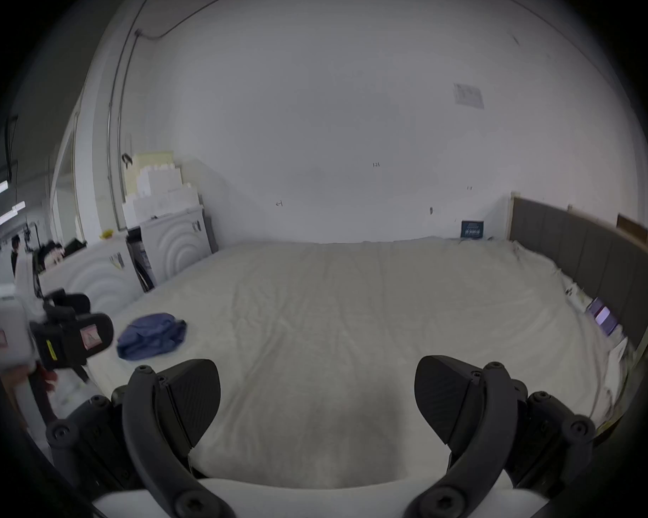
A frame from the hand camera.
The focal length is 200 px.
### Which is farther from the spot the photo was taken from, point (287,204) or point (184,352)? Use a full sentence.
Between point (184,352) and point (287,204), the one that lies farther from the camera is point (287,204).

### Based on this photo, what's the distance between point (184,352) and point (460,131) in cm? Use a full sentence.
The distance of point (184,352) from point (460,131) is about 168.7 cm.

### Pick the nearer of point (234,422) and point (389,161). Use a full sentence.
Looking at point (234,422) and point (389,161), what sits nearer the lens is point (234,422).

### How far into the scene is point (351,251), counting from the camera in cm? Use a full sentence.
Measured from the camera, point (351,251) is 103.5 cm away.

